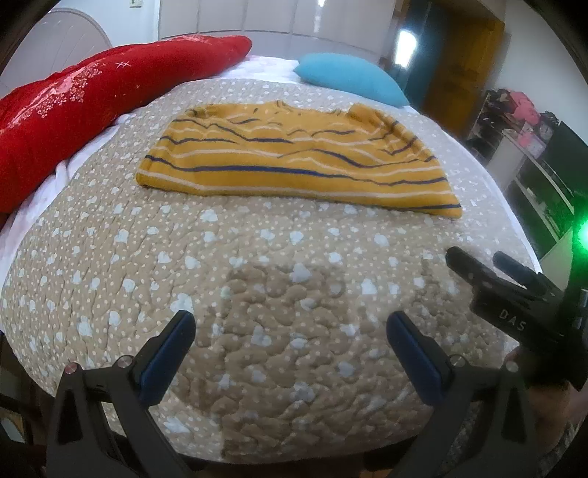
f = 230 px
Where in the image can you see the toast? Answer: Not found.
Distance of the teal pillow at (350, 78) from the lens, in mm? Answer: 633
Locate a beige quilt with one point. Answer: (258, 295)
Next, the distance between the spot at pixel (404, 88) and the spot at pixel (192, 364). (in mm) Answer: 3395
